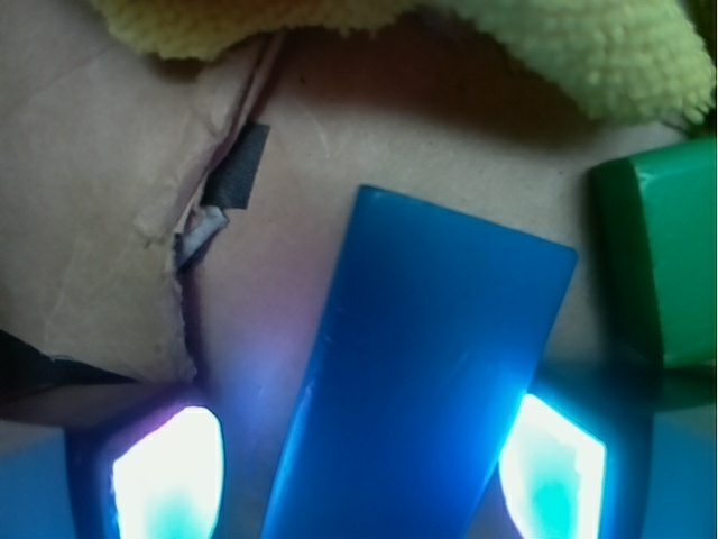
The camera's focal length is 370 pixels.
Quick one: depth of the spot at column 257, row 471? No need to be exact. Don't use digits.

Seven centimetres.

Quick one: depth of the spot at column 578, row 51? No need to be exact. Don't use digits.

Three centimetres.

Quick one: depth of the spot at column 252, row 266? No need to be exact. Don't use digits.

Six centimetres.

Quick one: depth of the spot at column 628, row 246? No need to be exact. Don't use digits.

Five centimetres.

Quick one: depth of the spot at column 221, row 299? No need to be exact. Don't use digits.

Six centimetres.

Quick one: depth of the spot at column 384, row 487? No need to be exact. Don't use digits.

Six centimetres.

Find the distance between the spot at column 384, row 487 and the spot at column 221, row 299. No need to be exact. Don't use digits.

Four centimetres.

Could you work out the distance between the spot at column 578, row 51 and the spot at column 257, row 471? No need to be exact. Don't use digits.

Eight centimetres.

